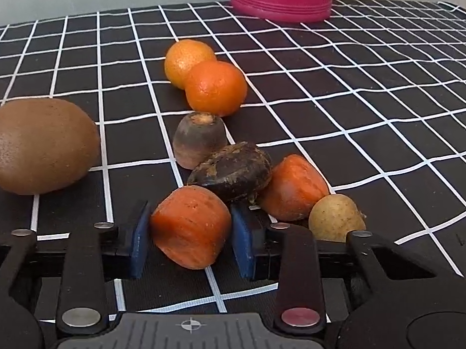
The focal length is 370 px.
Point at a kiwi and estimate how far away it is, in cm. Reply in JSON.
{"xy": [42, 145], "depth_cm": 16.3}
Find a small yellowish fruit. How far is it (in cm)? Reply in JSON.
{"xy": [336, 217], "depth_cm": 14.3}
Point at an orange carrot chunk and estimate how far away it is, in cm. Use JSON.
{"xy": [189, 231], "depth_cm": 12.5}
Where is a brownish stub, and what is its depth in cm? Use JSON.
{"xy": [198, 140], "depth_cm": 19.1}
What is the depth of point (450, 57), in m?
0.351
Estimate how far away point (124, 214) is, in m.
0.175
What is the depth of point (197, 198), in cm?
13.3
